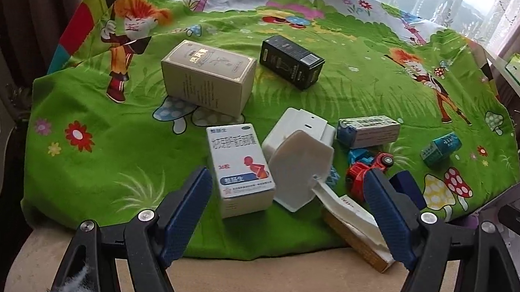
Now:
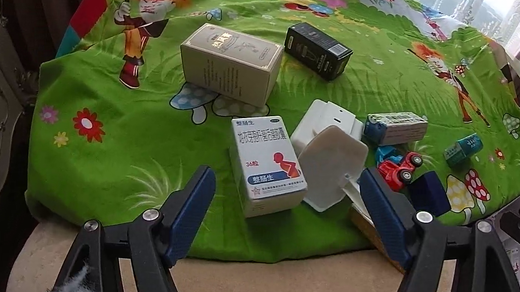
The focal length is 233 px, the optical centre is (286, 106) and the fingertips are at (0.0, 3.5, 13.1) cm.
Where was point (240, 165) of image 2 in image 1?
[213, 168]
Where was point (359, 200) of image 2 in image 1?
[329, 200]
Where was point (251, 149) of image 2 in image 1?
[224, 154]
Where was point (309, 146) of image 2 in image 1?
[278, 150]
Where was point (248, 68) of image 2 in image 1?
[222, 80]
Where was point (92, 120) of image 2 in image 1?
[82, 132]
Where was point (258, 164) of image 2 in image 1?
[229, 166]
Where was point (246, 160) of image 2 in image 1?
[218, 164]
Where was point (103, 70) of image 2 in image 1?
[92, 86]
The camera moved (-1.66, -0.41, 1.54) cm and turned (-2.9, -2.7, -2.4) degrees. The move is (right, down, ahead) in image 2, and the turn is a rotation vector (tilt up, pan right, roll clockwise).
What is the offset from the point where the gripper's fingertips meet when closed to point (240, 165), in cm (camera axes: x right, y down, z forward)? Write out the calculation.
Same point in image 1: (213, 168)
Lens distortion: too large to triangulate
Depth by eye ≈ 15.1 cm
Right of the camera ≈ -3.1 cm
Down from the camera ≈ 4.0 cm
Offset = (right, down, depth) − fingertips = (-3.1, 4.0, 15.1) − (0.0, 3.5, 13.1) = (-3.1, 0.5, 2.0) cm
Between the fingers? no
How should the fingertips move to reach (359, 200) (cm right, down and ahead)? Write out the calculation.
Same point in image 1: (329, 200)
Lens distortion: too large to triangulate
Depth by eye ≈ 15.4 cm
Right of the camera ≈ 5.3 cm
Down from the camera ≈ 6.9 cm
Offset = (right, down, depth) − fingertips = (5.3, 6.9, 15.4) − (0.0, 3.5, 13.1) = (5.3, 3.4, 2.3) cm
Between the fingers? no
